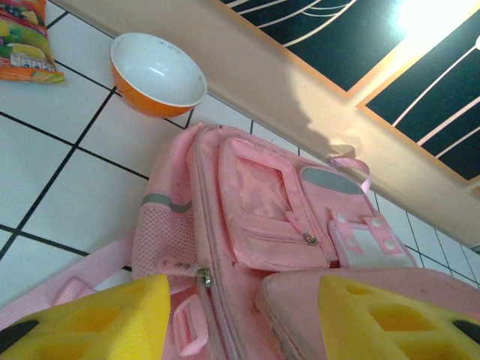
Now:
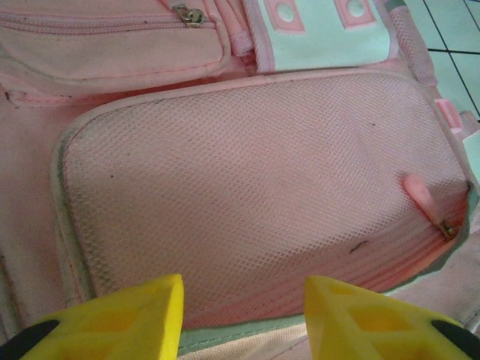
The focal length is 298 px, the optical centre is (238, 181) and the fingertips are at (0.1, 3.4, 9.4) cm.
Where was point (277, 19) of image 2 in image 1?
[347, 244]
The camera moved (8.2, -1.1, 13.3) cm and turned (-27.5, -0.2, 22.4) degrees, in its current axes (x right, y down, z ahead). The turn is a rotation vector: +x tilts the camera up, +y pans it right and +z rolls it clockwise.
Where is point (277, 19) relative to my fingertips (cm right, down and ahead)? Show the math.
In image 1: (347, 244)
Lens distortion: small
Without the rotation = (347, 244) rotated by (27.5, 0.2, -22.4) degrees = (341, 52)
Shift in x = 341 − 277 = 64 px
Pixels from centre = 341 − 238 = 103 px
Depth = (focal length × move right − pixels from centre × move ahead) ÷ shift = (298 × 8.2 − 103 × 13.3) ÷ 64 = (2443.6 − 1369.9) ÷ 64 = 1073.7 ÷ 64 = 16.8 cm
Right of the camera = (x − centre x) × depth ÷ focal length = (277 − 238) × 16.8 ÷ 298 = 2.2 cm
Down from the camera = (y − centre y) × depth ÷ focal length = (19 − 181) × 16.8 ÷ 298 = -9.1 cm
From the fingertips = (right, down, depth) − fingertips = (2.2, -9.1, 16.8) − (0.1, 3.4, 9.4) = (2.1, -12.5, 7.4) cm
Would the fingertips close on that exact spot? no
